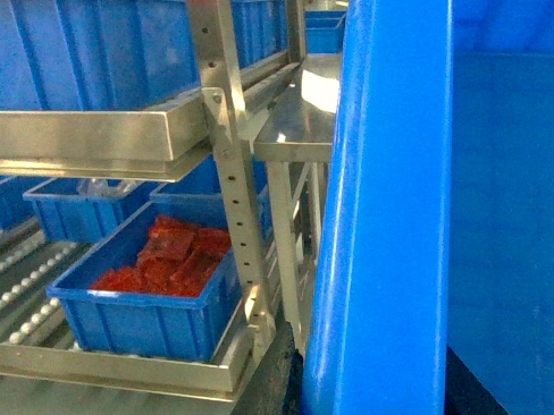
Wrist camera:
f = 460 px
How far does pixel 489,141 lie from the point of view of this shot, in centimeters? 24.8 cm
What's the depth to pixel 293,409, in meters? 0.084 m
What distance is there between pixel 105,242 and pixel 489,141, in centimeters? 113.6 cm
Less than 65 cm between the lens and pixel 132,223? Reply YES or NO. NO
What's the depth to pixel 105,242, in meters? 1.227 m
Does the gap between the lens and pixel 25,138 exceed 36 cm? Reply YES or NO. YES
